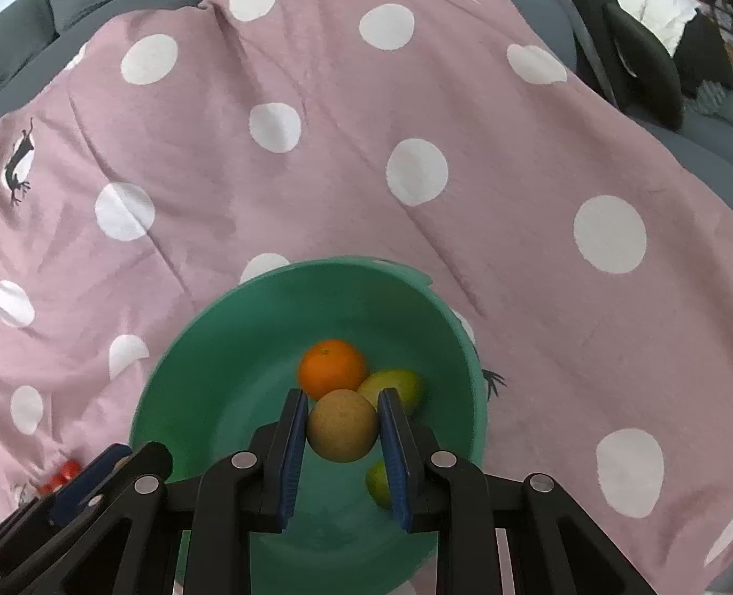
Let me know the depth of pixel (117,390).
around 26.5 cm
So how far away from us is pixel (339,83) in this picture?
around 30.6 cm
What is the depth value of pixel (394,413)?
around 10.0 cm
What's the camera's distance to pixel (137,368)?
around 27.0 cm
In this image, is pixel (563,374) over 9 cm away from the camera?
yes
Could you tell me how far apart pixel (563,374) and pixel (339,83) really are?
around 35.2 cm
